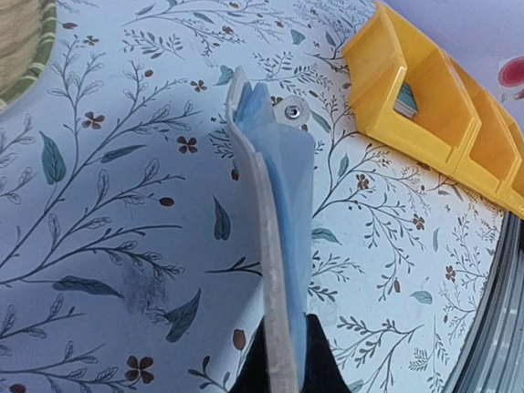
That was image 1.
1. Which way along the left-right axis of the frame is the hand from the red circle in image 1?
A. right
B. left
B.
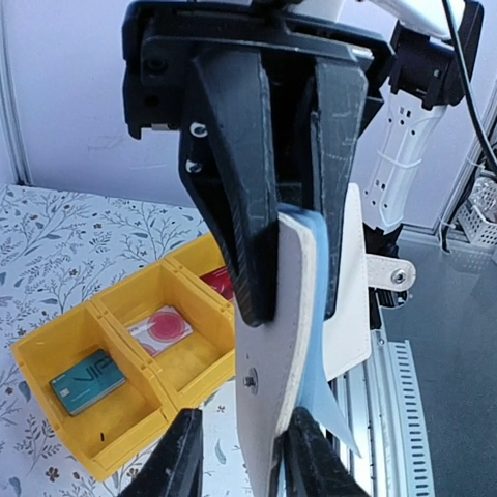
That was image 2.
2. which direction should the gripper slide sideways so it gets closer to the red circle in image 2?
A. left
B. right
A.
